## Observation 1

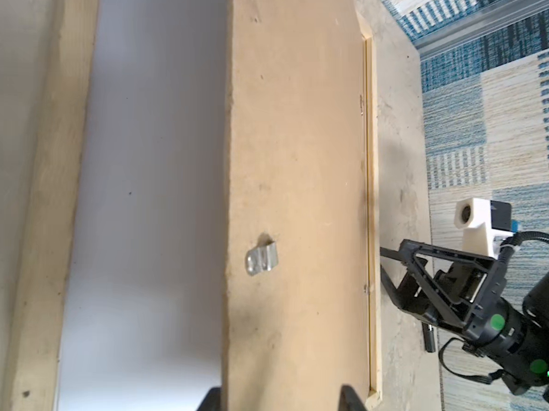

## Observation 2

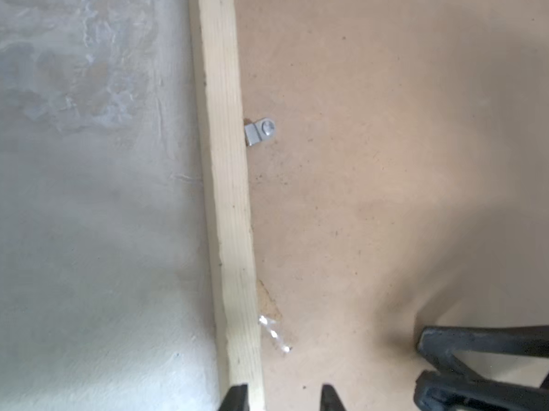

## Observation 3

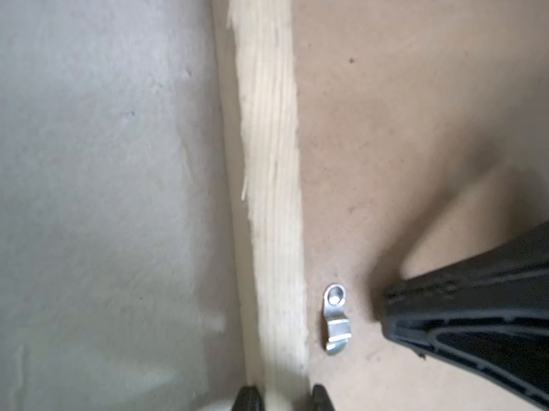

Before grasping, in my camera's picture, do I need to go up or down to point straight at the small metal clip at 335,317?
up
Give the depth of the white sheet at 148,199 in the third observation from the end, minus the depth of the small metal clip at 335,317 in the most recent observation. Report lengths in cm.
7.9
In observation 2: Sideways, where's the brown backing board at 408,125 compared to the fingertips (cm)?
right: 7.2
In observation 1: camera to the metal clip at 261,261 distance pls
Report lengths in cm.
10.9
